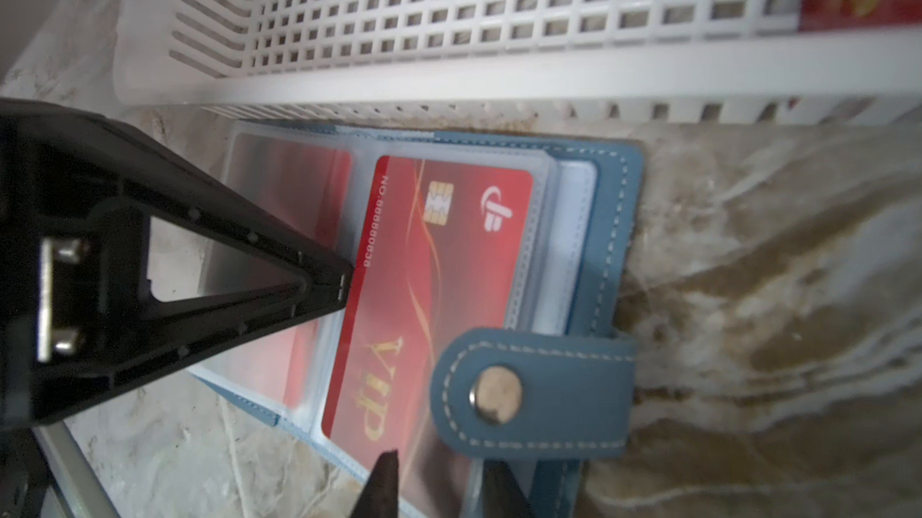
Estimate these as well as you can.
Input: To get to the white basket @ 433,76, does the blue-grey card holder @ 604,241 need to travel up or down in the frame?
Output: up
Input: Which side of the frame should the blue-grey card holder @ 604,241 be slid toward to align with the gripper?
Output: left
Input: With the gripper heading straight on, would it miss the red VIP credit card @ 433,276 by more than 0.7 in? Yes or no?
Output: yes
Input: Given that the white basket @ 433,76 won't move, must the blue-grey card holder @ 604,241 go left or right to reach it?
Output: left
